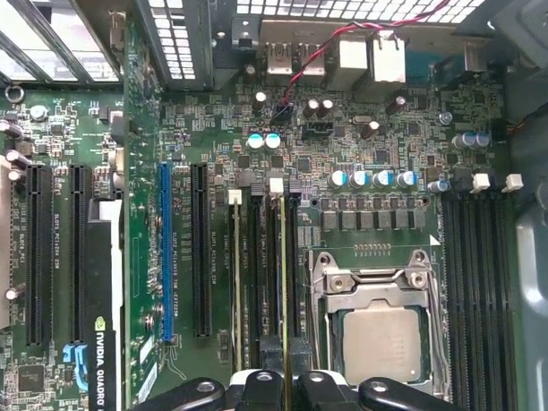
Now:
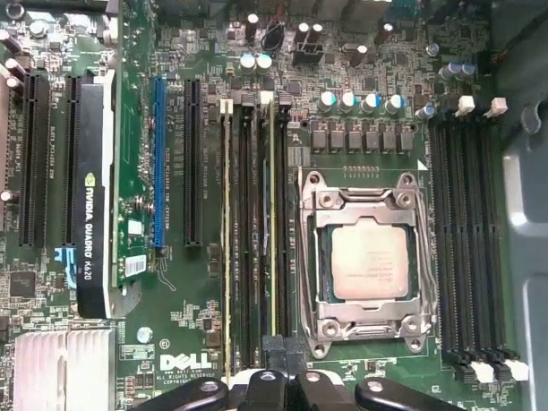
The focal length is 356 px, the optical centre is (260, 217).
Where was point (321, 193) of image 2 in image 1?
[332, 277]
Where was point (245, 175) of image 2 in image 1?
[255, 260]
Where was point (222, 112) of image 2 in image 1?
[231, 201]
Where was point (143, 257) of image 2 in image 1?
[154, 367]
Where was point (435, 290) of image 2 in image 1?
[447, 371]
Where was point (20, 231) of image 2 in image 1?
[27, 329]
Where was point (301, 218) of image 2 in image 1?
[312, 302]
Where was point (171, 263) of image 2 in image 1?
[181, 351]
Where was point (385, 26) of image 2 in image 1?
[397, 99]
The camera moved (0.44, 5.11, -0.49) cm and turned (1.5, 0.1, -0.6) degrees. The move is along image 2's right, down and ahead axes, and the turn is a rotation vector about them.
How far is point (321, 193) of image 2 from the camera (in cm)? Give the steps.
Match in image 1: (332, 277)
Lens distortion: small
Corrected for the turn = (332, 277) rotated by (-1.5, -0.1, 0.6) degrees = (331, 287)
Disparity in y = 287 - 193 = 94 px
Pixels from centre = 287 - 217 = 70 px
Depth = (focal length * move down - pixels from centre * move ahead) / disparity = (356 * 5.11 - 70 * (-0.49)) / 94 = (1819.16 - (-34.3)) / 94 = 1853.46 / 94 = 19.7 cm
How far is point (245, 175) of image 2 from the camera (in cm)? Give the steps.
Match in image 1: (255, 260)
Lens distortion: small
Corrected for the turn = (255, 260) rotated by (-1.5, -0.1, 0.6) degrees = (254, 269)
Disparity in y = 269 - 175 = 94 px
Pixels from centre = 269 - 217 = 52 px
Depth = (focal length * move down - pixels from centre * move ahead) / disparity = (356 * 5.11 - 52 * (-0.49)) / 94 = (1819.16 - (-25.48)) / 94 = 1844.64 / 94 = 19.6 cm
